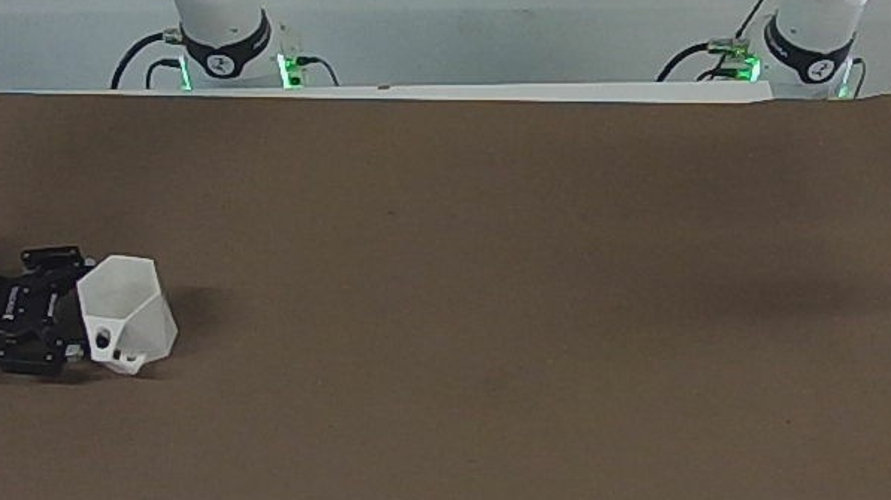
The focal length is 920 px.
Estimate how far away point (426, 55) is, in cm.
198.0
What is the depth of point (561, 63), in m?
2.015
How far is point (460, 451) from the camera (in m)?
0.944
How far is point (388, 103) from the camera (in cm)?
123.8
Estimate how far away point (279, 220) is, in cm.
111.5
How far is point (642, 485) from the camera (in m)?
0.925
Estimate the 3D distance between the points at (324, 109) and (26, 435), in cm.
54.1
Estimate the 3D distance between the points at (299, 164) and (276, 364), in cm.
29.5
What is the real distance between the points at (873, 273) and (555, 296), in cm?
37.6
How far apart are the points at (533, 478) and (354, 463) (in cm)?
18.3
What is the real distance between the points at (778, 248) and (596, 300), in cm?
23.8
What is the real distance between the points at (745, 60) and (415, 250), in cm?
64.4
